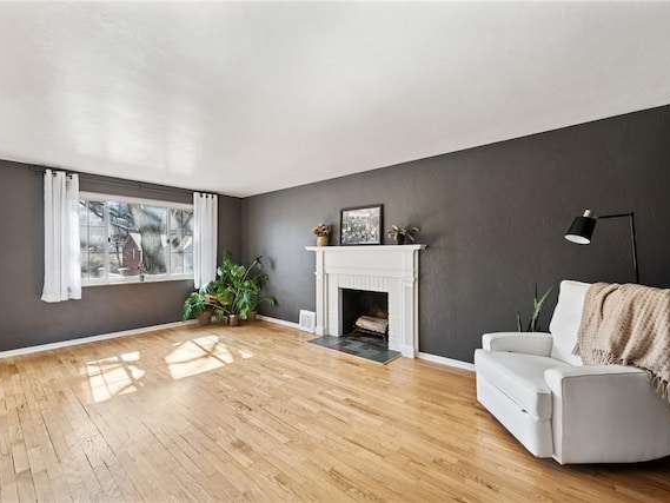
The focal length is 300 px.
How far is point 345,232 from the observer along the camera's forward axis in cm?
426

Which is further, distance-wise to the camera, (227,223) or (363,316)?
(227,223)

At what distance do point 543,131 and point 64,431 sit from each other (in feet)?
14.5

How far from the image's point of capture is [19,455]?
1.76 meters

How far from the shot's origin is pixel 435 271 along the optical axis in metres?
3.47

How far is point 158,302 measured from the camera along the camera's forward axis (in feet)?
15.3

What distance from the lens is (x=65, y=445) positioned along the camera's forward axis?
1.85m

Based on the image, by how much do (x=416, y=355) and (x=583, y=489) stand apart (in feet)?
6.40

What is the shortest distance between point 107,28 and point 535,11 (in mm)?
1952

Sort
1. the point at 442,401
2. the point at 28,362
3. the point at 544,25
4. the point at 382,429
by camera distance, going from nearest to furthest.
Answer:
the point at 544,25 → the point at 382,429 → the point at 442,401 → the point at 28,362

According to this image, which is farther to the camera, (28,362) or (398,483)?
(28,362)

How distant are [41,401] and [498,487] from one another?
3.32 meters

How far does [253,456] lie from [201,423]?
0.57m

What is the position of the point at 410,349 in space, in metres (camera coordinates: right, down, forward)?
(0.86, 1.13, 3.54)

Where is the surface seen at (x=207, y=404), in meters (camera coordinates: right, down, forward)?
(-1.02, 1.22, 2.40)

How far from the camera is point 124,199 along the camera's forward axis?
170 inches

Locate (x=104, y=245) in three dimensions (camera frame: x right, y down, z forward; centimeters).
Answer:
(-326, -8, 419)

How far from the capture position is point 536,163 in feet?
9.32

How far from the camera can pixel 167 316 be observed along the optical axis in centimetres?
477

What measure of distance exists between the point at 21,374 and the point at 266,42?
151 inches

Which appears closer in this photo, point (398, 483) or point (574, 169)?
point (398, 483)

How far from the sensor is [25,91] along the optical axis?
1.91 m

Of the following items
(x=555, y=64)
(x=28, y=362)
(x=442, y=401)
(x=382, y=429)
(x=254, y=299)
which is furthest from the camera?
(x=254, y=299)
